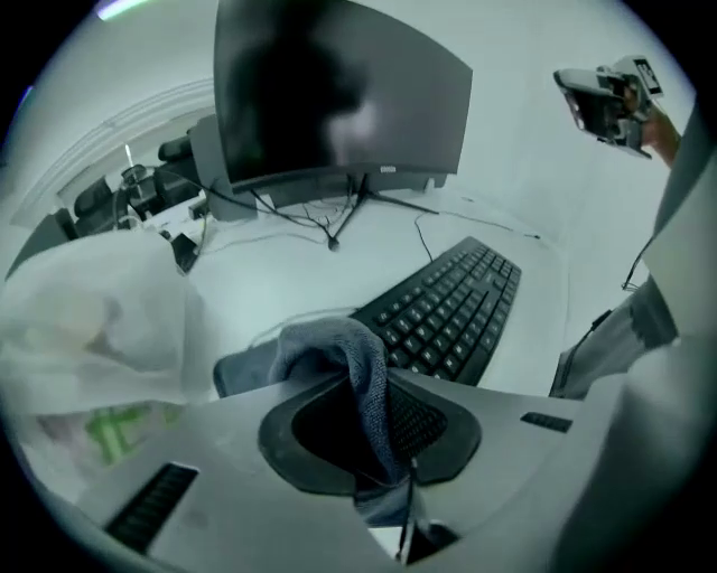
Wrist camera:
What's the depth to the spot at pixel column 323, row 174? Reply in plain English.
About 10.4 inches from the camera.
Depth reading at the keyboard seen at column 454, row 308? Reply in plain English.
It's 7.1 inches away.
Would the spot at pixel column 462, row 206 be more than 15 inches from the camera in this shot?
Yep
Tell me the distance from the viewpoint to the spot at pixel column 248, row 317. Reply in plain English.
The depth is 7.1 inches.
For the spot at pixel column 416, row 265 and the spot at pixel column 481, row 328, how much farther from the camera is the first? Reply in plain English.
4.0 inches.
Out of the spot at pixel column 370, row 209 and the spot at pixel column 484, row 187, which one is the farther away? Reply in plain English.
The spot at pixel column 484, row 187.
